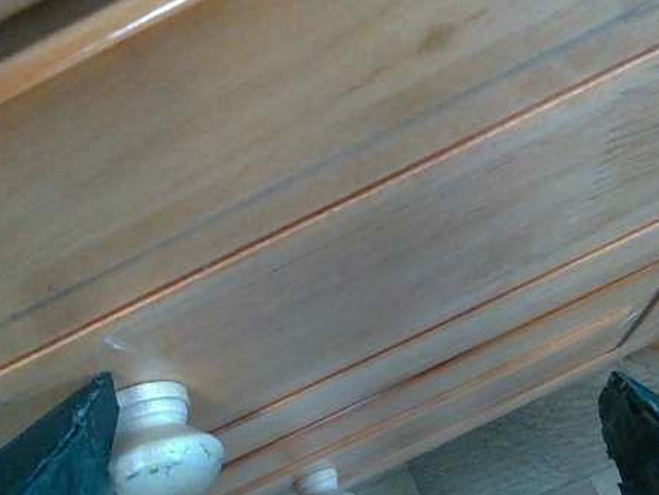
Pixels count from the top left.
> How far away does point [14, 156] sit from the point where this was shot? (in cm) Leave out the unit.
5.9
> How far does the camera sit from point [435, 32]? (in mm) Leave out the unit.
66
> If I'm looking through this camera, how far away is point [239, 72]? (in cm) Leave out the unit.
6.1
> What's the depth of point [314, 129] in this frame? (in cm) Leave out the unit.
7.0
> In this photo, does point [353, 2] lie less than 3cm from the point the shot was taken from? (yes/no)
no
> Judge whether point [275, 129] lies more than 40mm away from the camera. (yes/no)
yes
